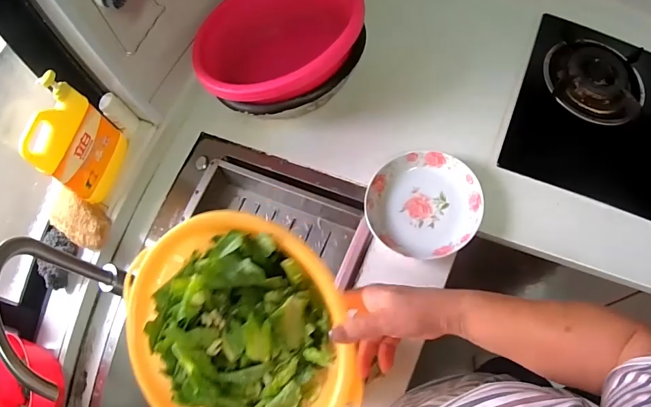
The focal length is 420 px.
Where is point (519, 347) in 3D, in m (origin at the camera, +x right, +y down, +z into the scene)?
(0.176, 0.136, 0.346)

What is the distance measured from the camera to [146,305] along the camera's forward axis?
1.514ft

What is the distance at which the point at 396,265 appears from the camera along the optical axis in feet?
1.993

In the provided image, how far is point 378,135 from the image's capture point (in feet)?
2.428

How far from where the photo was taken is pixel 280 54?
655 millimetres

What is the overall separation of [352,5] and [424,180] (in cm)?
31.6

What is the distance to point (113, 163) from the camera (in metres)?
0.777

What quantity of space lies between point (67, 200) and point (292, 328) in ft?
1.935

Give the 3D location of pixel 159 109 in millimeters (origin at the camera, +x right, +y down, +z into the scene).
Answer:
(-353, -188, 809)

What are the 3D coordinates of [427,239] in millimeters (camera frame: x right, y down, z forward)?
(150, 53, 606)

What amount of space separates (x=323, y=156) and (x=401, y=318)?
409 millimetres

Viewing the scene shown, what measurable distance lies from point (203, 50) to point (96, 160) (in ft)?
0.934

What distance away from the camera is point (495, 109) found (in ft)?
2.373

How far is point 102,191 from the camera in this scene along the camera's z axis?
0.773m

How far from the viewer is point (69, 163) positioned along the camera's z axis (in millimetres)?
669

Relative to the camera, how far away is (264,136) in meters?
0.782
